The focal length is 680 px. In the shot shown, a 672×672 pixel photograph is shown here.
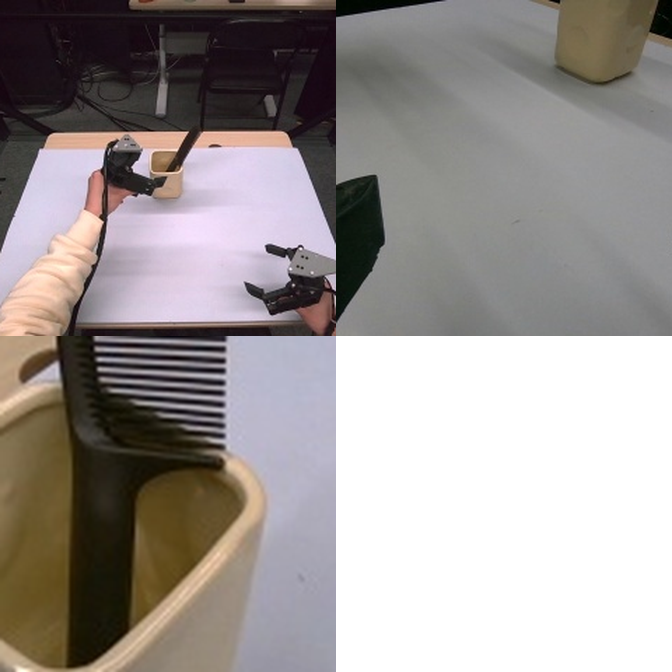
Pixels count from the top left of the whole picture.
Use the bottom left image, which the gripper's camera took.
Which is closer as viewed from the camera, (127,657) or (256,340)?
(127,657)

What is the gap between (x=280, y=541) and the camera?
305 mm

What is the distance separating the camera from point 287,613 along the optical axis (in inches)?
10.97

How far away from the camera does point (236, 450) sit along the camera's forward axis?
13.55 inches

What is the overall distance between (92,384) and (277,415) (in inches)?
7.68

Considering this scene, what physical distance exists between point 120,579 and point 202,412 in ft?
0.17

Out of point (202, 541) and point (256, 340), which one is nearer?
point (202, 541)

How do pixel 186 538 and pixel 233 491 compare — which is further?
pixel 186 538

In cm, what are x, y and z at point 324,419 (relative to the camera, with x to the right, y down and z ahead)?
(8.2, -4.4, 36.3)

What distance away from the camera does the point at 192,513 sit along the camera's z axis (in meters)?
0.20

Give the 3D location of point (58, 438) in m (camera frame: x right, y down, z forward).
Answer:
(-0.033, -0.020, 0.209)

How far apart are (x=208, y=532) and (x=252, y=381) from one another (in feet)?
0.67

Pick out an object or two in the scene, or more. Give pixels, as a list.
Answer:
- dark brown comb (140, 381)

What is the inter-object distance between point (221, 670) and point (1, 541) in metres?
0.08

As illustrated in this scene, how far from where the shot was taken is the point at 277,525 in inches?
12.23

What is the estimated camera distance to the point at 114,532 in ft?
0.63

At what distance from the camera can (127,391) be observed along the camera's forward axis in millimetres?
186

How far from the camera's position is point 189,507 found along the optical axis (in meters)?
0.20
